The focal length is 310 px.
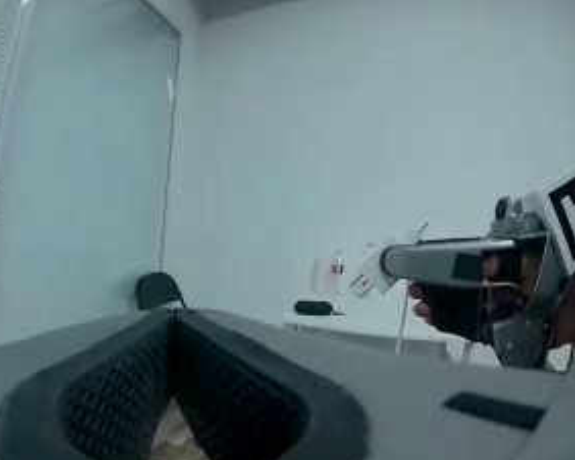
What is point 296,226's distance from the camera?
1859mm

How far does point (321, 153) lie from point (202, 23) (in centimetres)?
137.2

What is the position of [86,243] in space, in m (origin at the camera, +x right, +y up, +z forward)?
(-0.878, -0.097, 1.193)

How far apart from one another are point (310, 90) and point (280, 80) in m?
0.21

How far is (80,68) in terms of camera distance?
98.9cm

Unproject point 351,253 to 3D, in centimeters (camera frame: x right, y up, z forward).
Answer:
(35.3, -13.1, 181.7)

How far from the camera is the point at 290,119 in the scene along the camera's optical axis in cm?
186.1

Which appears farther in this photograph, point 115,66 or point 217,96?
point 217,96

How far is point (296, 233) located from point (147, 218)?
864mm

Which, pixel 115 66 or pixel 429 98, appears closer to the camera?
pixel 115 66

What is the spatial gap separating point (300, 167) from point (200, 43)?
47.93 inches

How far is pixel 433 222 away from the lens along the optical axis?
5.725 ft

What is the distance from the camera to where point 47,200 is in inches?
37.47

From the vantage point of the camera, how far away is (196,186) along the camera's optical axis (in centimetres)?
194.3

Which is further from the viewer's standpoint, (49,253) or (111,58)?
(111,58)

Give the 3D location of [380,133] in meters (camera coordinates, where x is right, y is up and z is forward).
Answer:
(0.548, 0.527, 1.779)

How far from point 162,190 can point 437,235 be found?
1.57 m

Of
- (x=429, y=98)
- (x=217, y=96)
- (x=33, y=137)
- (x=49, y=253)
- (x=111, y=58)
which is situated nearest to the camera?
(x=33, y=137)

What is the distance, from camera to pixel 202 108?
1.94 m

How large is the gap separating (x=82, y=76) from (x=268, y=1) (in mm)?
1548

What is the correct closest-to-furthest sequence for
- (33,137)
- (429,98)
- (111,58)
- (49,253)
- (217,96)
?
(33,137) → (49,253) → (111,58) → (429,98) → (217,96)

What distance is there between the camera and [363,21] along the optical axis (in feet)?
5.83

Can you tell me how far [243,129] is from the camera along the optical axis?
6.232 ft
